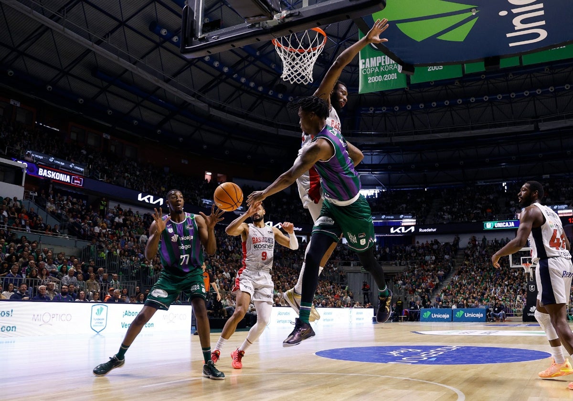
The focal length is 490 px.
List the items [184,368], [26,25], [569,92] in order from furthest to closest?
[569,92] → [26,25] → [184,368]

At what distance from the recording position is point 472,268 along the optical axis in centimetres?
3384

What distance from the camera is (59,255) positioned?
16.7m

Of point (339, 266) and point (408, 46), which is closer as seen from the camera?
point (408, 46)

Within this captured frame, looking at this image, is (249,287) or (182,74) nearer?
(249,287)

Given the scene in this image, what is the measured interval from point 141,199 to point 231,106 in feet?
26.2

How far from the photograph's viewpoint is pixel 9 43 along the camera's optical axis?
22078mm

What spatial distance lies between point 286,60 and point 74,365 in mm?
8420

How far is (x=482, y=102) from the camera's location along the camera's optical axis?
33094 mm

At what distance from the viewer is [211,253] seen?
19.3 feet

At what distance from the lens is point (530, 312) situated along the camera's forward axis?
23594mm

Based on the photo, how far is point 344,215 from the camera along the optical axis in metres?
4.83

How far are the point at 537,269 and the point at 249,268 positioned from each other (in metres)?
3.90

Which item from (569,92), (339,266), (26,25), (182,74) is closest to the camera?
(26,25)

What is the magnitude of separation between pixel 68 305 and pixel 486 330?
43.6ft

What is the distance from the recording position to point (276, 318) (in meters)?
19.3

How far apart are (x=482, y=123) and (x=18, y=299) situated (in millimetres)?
29362

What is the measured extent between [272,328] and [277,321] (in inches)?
34.0

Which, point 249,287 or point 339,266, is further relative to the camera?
point 339,266

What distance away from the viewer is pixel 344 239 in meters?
42.0

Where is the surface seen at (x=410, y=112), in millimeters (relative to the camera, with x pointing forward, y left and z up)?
(35125, -8974, 6380)

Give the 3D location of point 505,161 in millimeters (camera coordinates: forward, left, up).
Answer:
(37250, -16815, 2989)

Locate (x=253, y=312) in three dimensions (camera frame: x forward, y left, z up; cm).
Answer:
(1744, 118, -403)
